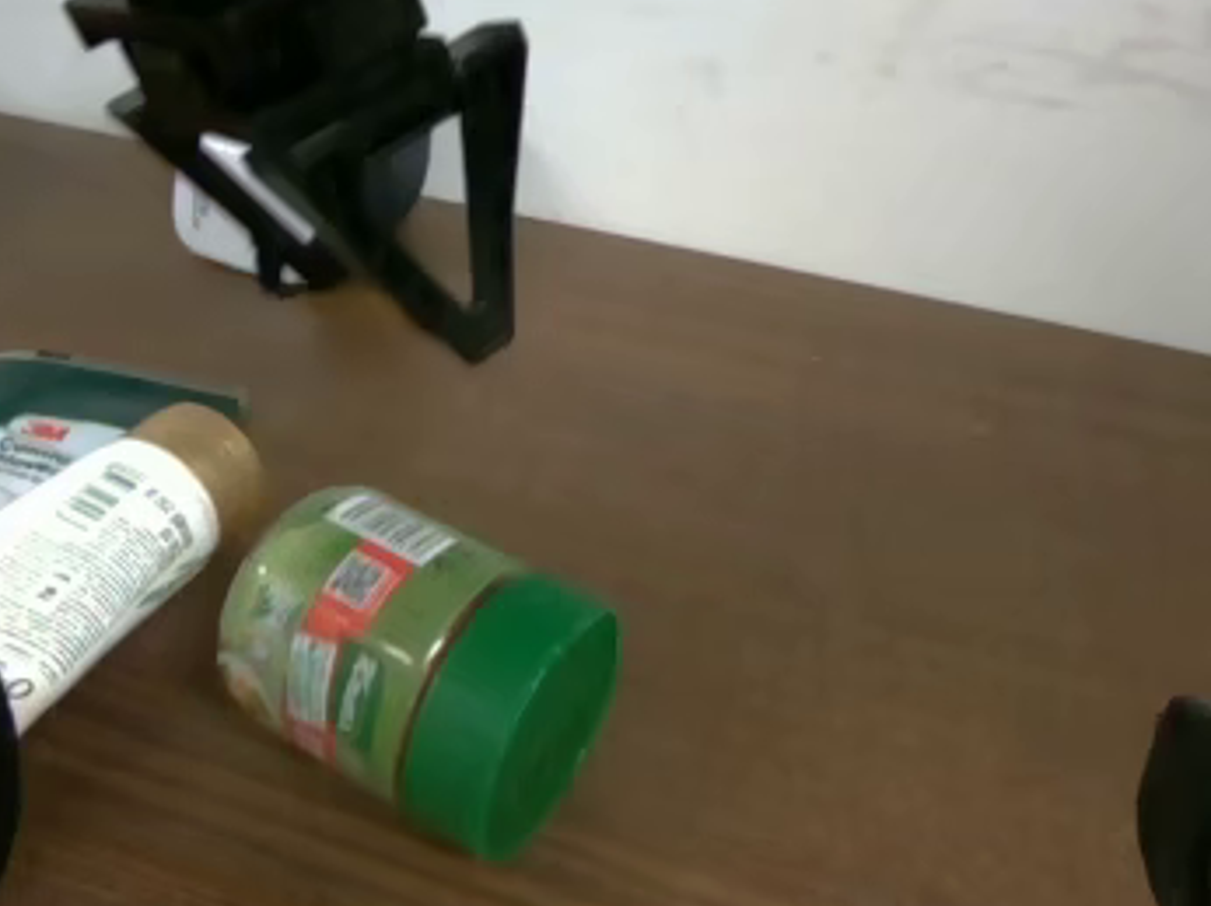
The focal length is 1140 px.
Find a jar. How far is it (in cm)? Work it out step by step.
Location: (386, 655)
Endpoints: (238, 578), (586, 752)
Size in the image = √((586 - 238)² + (752 - 578)²) = 389 px
Physical size ≈ 9.8 cm
Distance from the camera = focal length · physical size / size in the image = 1140 · 9.8 / 389 = 28.7 cm
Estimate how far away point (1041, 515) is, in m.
0.441
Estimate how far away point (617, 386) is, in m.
0.495
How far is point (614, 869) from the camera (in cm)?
28.4
